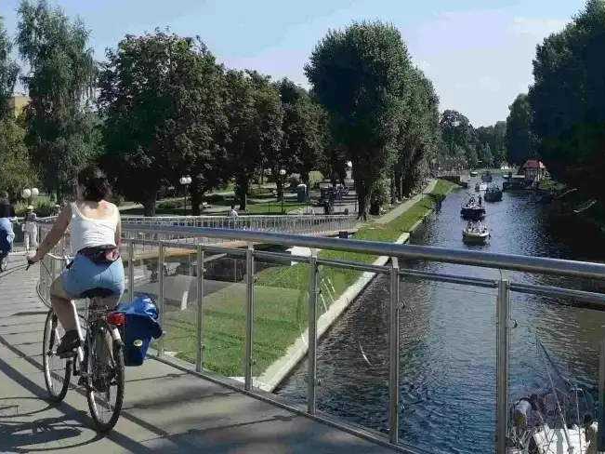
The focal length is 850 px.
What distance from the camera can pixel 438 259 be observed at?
17.1 feet

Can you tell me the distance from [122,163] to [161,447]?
51.1m

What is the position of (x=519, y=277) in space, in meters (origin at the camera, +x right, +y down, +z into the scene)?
(1.27, 0.30, 4.94)

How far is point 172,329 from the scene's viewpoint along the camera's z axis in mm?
8376

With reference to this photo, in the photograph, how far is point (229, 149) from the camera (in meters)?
67.9

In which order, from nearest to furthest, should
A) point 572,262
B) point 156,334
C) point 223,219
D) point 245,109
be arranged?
point 572,262, point 156,334, point 223,219, point 245,109

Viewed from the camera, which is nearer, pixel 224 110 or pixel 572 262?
pixel 572 262

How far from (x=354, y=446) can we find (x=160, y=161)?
2058 inches

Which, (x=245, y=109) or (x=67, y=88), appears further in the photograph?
(x=245, y=109)

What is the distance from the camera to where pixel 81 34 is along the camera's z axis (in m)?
49.8

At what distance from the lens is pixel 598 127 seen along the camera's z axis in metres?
50.5

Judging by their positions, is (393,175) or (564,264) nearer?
(564,264)

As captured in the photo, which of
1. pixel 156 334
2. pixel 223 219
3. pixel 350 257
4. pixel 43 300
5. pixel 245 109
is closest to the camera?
pixel 156 334

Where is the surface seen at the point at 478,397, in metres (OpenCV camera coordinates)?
(1.10, 1.07, 5.30)

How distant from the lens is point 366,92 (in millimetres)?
61370

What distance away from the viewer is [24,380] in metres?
7.50

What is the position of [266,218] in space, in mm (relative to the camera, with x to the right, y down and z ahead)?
(-1995, -486, 46480)

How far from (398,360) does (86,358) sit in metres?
2.24

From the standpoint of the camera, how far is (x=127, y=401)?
22.0 ft

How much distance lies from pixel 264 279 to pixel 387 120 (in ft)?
180

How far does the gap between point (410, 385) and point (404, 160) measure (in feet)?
225

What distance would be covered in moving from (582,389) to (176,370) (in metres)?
4.26

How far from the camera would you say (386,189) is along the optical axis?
2887 inches
